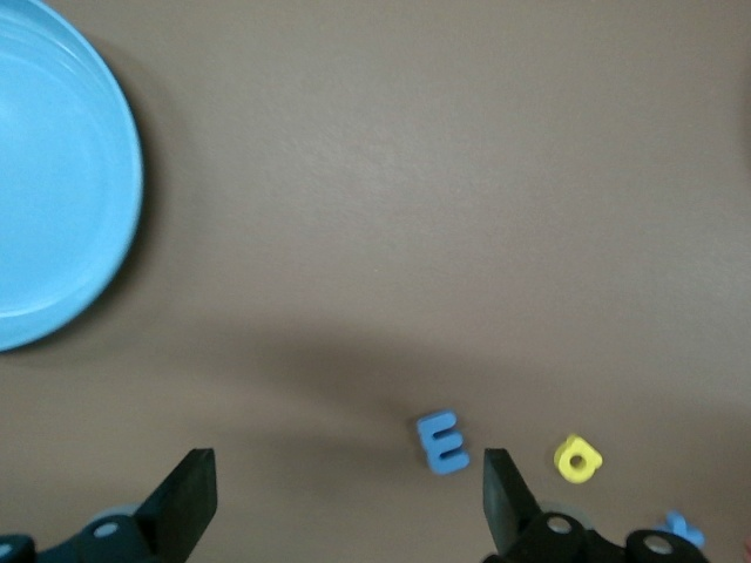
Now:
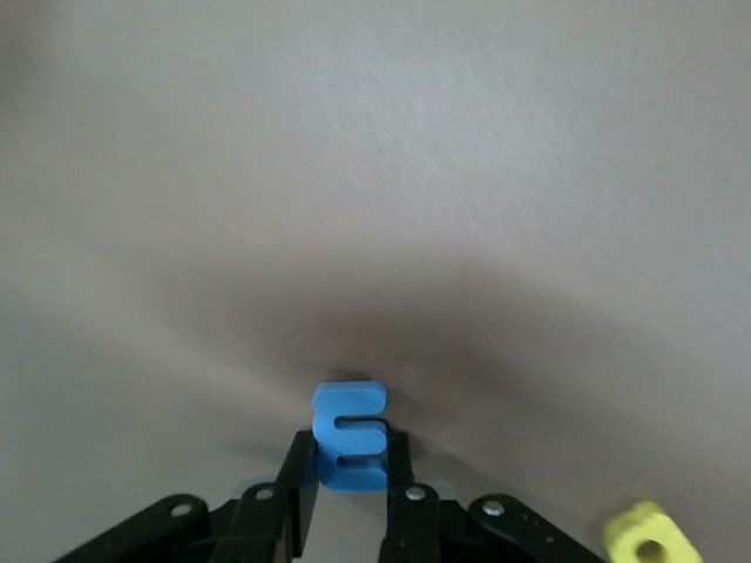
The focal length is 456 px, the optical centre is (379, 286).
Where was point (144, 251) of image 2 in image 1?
[277, 355]
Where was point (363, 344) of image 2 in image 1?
[408, 382]
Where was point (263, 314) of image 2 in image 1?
[350, 377]
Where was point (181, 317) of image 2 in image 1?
[303, 388]
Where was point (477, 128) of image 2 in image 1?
[447, 261]
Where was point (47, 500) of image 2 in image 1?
[231, 519]
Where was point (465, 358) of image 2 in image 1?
[463, 378]
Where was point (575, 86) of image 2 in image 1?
[490, 233]
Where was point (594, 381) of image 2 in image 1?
[530, 377]
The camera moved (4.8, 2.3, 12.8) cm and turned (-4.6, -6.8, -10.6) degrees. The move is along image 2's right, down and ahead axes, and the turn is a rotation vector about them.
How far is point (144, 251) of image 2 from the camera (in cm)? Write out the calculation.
Same point in image 1: (277, 355)
Lens distortion: small
Corrected for the turn = (277, 355) rotated by (4.6, 6.8, 10.6) degrees = (326, 303)
Disparity in x = 326 - 144 = 182 px
Pixels from centre = 326 - 379 = -53 px
Depth = (focal length * move right - pixels from centre * move ahead) / disparity = (456 * 4.8 - (-53) * 12.8) / 182 = (2188.8 - (-678.4)) / 182 = 2867.2 / 182 = 15.8 cm
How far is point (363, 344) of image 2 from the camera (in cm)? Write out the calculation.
Same point in image 1: (408, 382)
Lens distortion: small
Corrected for the turn = (408, 382) rotated by (4.6, 6.8, 10.6) degrees = (447, 354)
Disparity in x = 447 - 363 = 84 px
Pixels from centre = 447 - 379 = 68 px
Depth = (focal length * move right - pixels from centre * move ahead) / disparity = (456 * 4.8 - 68 * 12.8) / 84 = (2188.8 - 870.4) / 84 = 1318.4 / 84 = 15.7 cm
